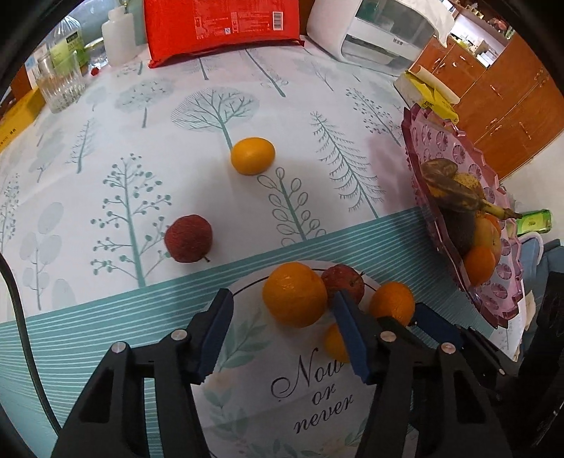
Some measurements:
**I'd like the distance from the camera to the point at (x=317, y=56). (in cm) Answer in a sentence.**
The estimated depth of the point at (x=317, y=56) from the camera is 30.6 centimeters.

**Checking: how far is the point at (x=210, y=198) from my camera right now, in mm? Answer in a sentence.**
Relative to the camera, the point at (x=210, y=198) sits at a depth of 162 millimeters.

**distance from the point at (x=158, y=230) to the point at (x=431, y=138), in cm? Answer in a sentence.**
A string stretched from the point at (x=158, y=230) to the point at (x=431, y=138) would measure 32.5 centimeters.

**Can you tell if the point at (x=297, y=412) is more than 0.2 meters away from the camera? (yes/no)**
No.

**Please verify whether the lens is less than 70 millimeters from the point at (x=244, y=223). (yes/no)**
No.

